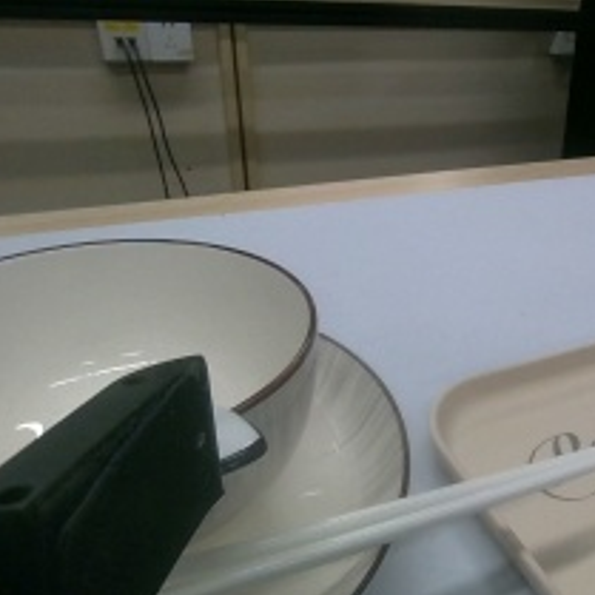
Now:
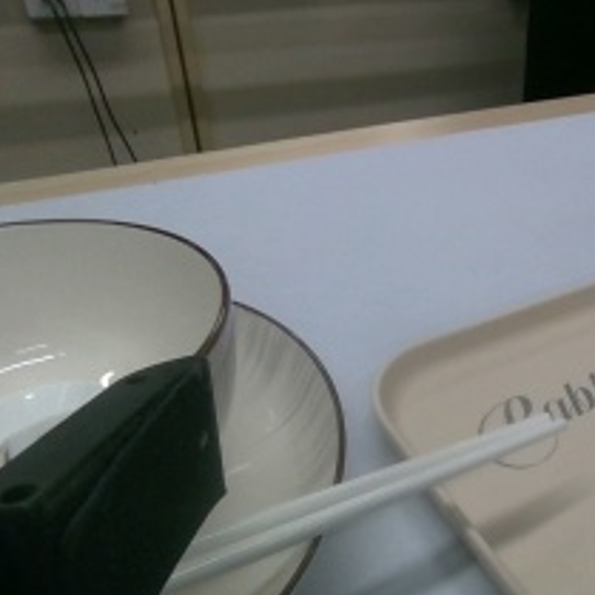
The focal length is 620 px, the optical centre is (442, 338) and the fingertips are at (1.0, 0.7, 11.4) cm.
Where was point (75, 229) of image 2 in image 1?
[174, 248]
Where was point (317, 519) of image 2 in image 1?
[375, 531]
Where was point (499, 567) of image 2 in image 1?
[551, 590]
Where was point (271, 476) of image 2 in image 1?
[336, 491]
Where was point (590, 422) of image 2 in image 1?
out of view
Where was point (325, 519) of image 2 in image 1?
[381, 531]
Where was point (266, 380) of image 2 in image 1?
[330, 400]
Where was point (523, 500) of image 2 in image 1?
[572, 530]
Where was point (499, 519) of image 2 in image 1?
[550, 546]
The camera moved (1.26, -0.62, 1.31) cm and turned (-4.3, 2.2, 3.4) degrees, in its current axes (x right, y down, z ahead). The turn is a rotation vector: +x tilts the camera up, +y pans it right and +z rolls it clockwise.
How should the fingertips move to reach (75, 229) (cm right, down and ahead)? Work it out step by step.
In image 1: (174, 248)
Lens distortion: small
Without the rotation = (174, 248) rotated by (4.3, -2.2, -3.4) degrees = (135, 215)
Disparity in x = 135 - 75 = 60 px
Pixels from centre = 135 - 442 = -307 px
Depth = (focal length · move right - pixels from centre · move ahead) / disparity = (620 · 1.26 - (-307) · 1.31) / 60 = (781.2 - (-402.17)) / 60 = 1183.37 / 60 = 19.7 cm
Right of the camera = (x - centre x) · depth / focal length = (75 - 442) · 19.7 / 620 = -11.7 cm
Down from the camera = (y - centre y) · depth / focal length = (229 - 338) · 19.7 / 620 = -3.5 cm
Offset = (right, down, depth) - fingertips = (-11.7, -3.5, 19.7) - (1.0, 0.7, 11.4) = (-12.7, -4.2, 8.3) cm
Between the fingers? no
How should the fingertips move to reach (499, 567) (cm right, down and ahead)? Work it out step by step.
In image 1: (551, 590)
Lens distortion: small
Without the rotation = (551, 590) rotated by (4.3, -2.2, -3.4) degrees = (537, 530)
Disparity in x = 537 - 499 = 38 px
Pixels from centre = 537 - 442 = 95 px
Depth = (focal length · move right - pixels from centre · move ahead) / disparity = (620 · 1.26 - 95 · 1.31) / 38 = (781.2 - 124.45) / 38 = 656.75 / 38 = 17.3 cm
Right of the camera = (x - centre x) · depth / focal length = (499 - 442) · 17.3 / 620 = 1.6 cm
Down from the camera = (y - centre y) · depth / focal length = (567 - 338) · 17.3 / 620 = 6.4 cm
Offset = (right, down, depth) - fingertips = (1.6, 6.4, 17.3) - (1.0, 0.7, 11.4) = (0.6, 5.7, 5.9) cm
Between the fingers? no
